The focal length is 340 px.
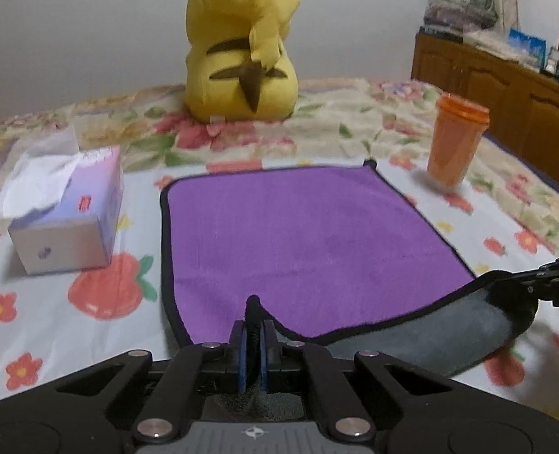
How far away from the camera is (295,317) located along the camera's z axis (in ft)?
0.801

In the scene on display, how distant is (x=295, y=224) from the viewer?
340 millimetres

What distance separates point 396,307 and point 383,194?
0.191 m

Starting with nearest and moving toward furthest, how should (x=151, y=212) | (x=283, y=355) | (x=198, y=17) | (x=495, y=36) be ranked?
(x=283, y=355) → (x=151, y=212) → (x=198, y=17) → (x=495, y=36)

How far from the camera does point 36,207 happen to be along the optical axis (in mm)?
227

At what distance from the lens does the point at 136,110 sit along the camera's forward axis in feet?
2.318

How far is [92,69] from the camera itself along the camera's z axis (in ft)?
4.181

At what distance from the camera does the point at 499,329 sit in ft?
0.718

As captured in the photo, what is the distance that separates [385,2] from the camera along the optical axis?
1494 mm

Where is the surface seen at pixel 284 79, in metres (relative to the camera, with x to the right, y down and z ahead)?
(0.014, -0.297, 0.630)

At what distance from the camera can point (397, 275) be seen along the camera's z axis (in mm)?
292

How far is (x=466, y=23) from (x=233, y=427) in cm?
199.3

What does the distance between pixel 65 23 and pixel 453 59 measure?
1.912 meters

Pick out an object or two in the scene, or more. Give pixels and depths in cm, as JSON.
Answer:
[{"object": "purple microfibre towel", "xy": [298, 237], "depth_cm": 32.2}, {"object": "floral bedsheet", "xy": [28, 313], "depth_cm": 21.4}, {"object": "Pikachu plush", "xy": [240, 34], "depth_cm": 56.2}, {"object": "tissue box", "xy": [69, 219], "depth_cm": 23.6}]

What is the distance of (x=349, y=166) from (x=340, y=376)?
421mm

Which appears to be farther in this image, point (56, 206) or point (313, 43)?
point (313, 43)

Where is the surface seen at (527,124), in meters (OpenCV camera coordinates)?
(1.083, -0.464, 1.112)

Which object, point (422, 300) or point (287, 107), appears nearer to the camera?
point (422, 300)
